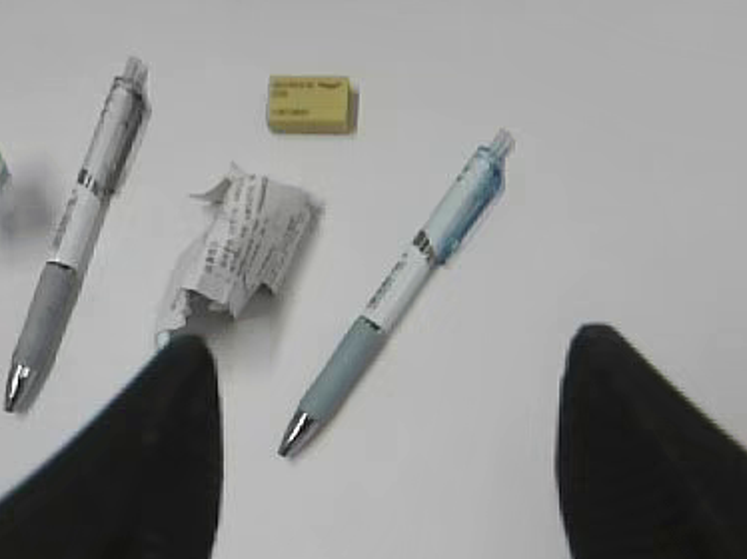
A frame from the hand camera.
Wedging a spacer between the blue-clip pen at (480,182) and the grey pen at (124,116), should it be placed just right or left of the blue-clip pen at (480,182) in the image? Left
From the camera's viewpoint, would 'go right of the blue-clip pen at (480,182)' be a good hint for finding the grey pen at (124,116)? No
